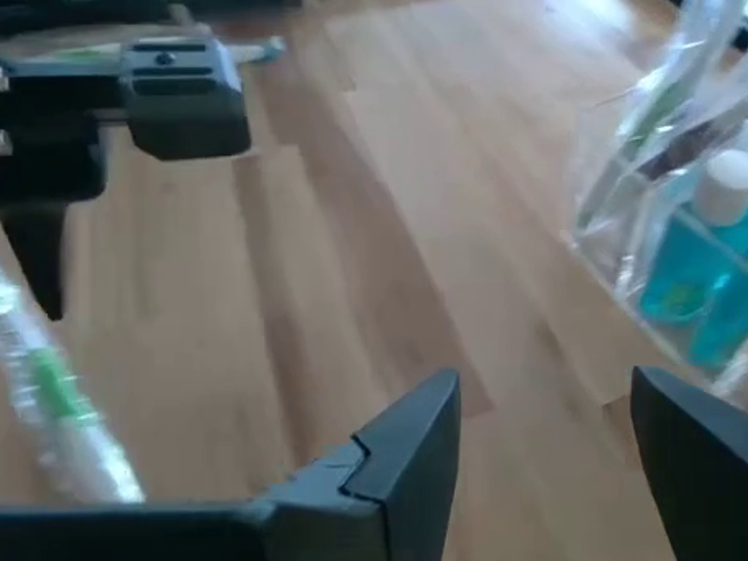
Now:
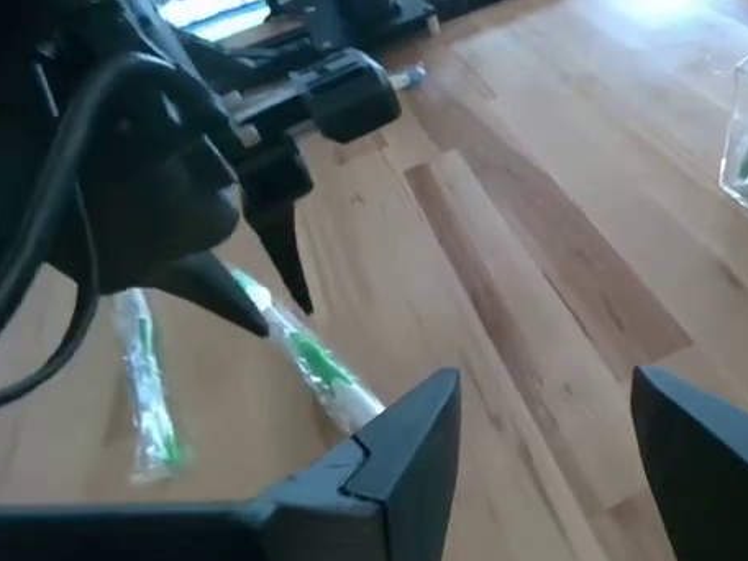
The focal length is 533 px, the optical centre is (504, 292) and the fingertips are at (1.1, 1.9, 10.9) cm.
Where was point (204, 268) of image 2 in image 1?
out of view
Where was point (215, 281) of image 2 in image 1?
out of view
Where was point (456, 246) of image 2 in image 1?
[266, 262]
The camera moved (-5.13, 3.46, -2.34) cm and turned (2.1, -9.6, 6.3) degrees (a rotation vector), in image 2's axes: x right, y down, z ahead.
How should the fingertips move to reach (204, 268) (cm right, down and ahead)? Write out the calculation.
Match in image 1: out of view, so can't triangulate
Depth by eye ≈ 22.2 cm
Right of the camera = (x - centre x) × depth / focal length = (204 - 504) × 22.2 / 533 = -12.5 cm
Down from the camera = (y - centre y) × depth / focal length = (268 - 292) × 22.2 / 533 = -1.0 cm
Offset = (right, down, depth) - fingertips = (-12.5, -1.0, 22.2) - (1.1, 1.9, 10.9) = (-13.6, -2.9, 11.3) cm
Between the fingers? no
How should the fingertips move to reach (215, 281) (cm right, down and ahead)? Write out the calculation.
Match in image 1: out of view, so can't triangulate
Depth by eye ≈ 22.7 cm
Right of the camera = (x - centre x) × depth / focal length = (215 - 504) × 22.7 / 533 = -12.3 cm
Down from the camera = (y - centre y) × depth / focal length = (281 - 292) × 22.7 / 533 = -0.5 cm
Offset = (right, down, depth) - fingertips = (-12.3, -0.5, 22.7) - (1.1, 1.9, 10.9) = (-13.4, -2.4, 11.8) cm
Between the fingers? no
